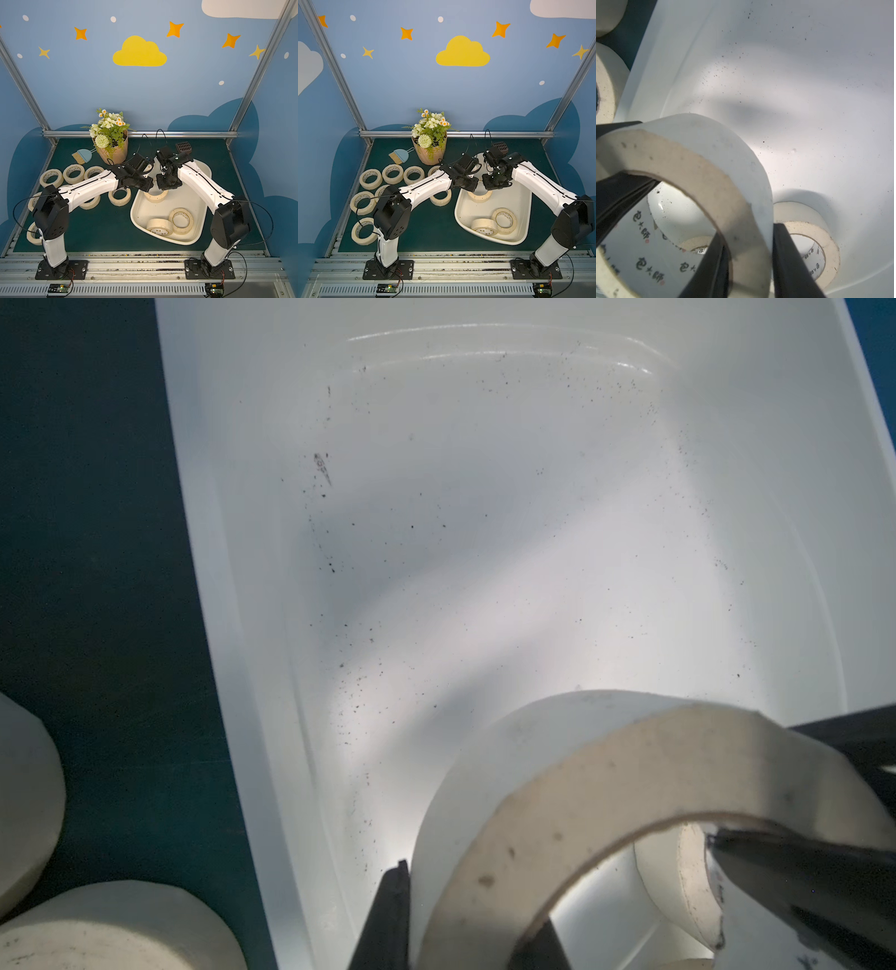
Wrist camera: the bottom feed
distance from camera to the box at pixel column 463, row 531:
0.223 m
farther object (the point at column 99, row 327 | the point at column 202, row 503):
The point at column 99, row 327
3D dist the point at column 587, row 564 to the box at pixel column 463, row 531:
0.082 m
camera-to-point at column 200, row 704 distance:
0.189 m
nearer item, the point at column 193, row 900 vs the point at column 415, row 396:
The point at column 193, row 900
